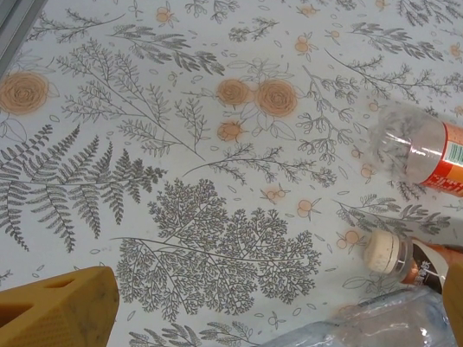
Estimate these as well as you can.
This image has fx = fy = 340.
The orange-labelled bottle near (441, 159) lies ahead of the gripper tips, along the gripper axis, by 0.17 meters.
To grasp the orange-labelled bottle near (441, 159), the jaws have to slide right.
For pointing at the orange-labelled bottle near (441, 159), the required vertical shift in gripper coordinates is down.
